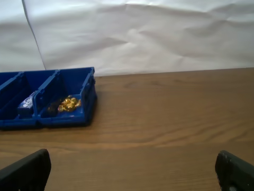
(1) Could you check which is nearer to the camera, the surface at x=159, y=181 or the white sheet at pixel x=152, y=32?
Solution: The surface at x=159, y=181
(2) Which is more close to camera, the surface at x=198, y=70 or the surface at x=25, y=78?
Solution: The surface at x=25, y=78
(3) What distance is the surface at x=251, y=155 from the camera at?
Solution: Approximately 0.288 metres
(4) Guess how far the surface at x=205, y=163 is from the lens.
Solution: Approximately 0.282 metres
